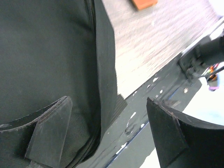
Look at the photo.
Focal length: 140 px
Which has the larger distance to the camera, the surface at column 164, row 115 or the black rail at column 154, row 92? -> The black rail at column 154, row 92 is more distant.
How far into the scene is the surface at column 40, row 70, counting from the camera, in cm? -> It's 18.2 cm away.
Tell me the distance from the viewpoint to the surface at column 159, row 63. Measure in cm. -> About 30.4 cm from the camera.
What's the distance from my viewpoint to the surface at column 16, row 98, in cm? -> Roughly 16.5 cm from the viewpoint.
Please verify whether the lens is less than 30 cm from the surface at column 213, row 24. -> No
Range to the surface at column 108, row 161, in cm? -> The camera is 20.5 cm from the surface at column 108, row 161.
